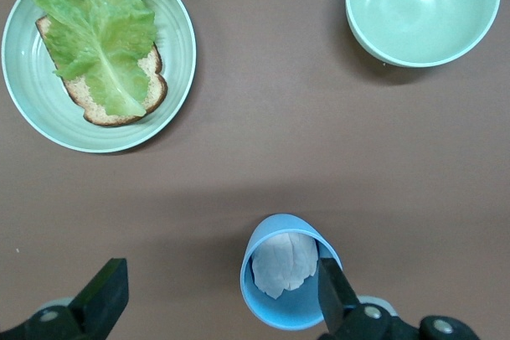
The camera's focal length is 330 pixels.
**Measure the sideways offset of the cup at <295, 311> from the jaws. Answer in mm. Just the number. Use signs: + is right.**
52

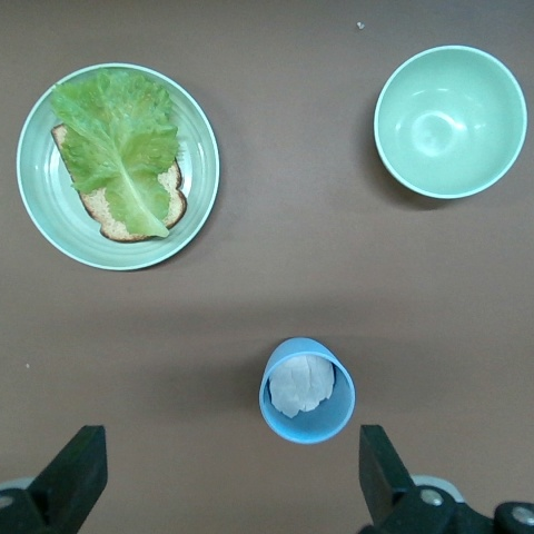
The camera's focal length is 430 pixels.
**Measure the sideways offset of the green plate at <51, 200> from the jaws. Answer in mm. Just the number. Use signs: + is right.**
-202

